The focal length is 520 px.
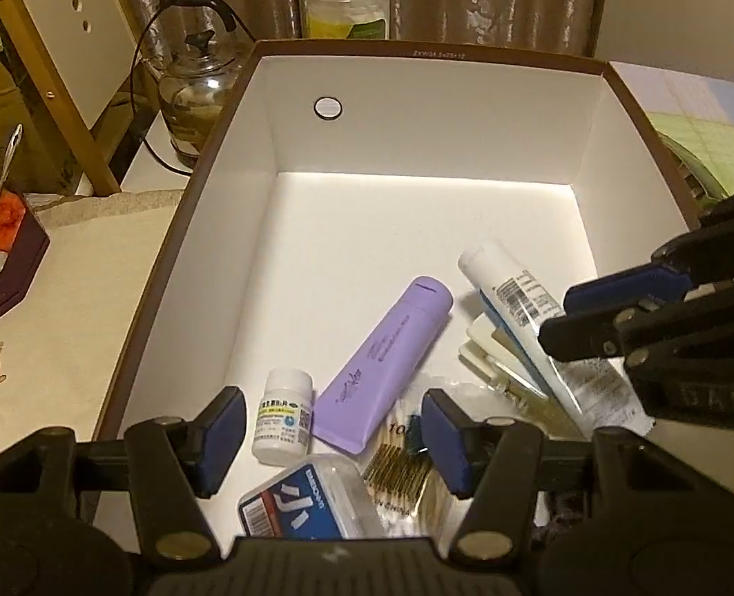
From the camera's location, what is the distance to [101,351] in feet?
2.039

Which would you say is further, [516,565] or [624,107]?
[624,107]

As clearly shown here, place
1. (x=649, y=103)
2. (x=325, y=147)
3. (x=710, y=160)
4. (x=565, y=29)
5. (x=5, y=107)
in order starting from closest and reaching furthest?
(x=325, y=147) < (x=710, y=160) < (x=649, y=103) < (x=5, y=107) < (x=565, y=29)

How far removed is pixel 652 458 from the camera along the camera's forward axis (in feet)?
0.263

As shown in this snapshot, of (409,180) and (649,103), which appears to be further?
(649,103)

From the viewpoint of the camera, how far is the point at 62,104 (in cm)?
73.3

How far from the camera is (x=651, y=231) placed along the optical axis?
257mm

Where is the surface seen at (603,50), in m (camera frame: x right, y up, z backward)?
(0.713, 0.717, -1.284)

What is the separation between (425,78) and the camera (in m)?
0.325

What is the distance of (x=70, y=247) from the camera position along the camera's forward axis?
0.744 metres

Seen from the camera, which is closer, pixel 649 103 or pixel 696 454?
pixel 696 454

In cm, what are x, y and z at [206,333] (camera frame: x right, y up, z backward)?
(-8.1, -1.8, -25.3)

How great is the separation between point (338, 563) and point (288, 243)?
31.0 centimetres

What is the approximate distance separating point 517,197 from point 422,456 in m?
0.228

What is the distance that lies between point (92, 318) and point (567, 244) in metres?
0.616

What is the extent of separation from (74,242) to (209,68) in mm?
395

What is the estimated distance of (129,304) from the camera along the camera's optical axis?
2.197 ft

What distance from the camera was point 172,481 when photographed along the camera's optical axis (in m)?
0.077

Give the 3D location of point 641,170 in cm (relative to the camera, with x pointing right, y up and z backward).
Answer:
(16.2, 7.2, -26.7)

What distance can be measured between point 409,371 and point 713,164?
15.62 inches

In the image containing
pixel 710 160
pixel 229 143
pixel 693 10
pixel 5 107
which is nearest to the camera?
pixel 229 143

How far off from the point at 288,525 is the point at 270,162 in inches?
10.47

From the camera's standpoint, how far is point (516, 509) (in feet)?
0.231
